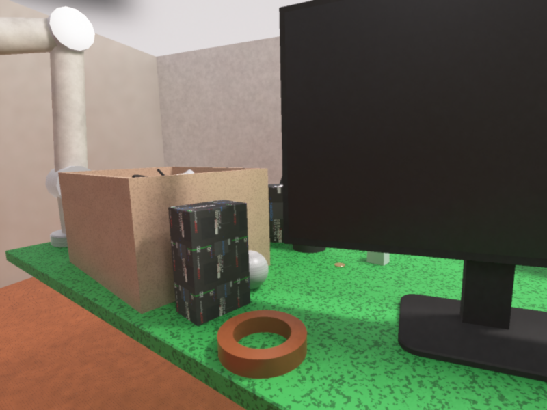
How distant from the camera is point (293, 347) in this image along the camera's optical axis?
382 millimetres

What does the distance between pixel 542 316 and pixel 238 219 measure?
1.535 ft

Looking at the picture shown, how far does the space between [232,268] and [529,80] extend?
462 mm

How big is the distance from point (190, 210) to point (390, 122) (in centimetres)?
30.4

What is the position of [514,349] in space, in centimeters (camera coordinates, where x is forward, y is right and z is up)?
(39.0, 29.2, -17.5)

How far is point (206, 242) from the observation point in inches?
18.74

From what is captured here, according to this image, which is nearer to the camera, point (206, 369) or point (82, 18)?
point (206, 369)

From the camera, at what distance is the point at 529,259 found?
0.404 meters

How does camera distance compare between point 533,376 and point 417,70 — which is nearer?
point 533,376

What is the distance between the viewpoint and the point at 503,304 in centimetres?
43.1

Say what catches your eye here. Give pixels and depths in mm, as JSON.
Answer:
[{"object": "box", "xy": [210, 258], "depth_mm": 483}]

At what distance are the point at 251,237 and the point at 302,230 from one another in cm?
19.5

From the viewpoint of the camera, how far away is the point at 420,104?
16.67 inches

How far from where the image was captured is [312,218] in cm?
50.6

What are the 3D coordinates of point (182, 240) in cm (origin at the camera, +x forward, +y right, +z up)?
(47.7, -13.4, -5.2)

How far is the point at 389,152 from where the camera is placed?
44.7 cm

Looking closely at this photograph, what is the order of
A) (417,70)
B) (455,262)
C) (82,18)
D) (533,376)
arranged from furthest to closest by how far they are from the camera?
(82,18) > (455,262) > (417,70) > (533,376)

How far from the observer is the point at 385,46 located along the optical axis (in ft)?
1.407
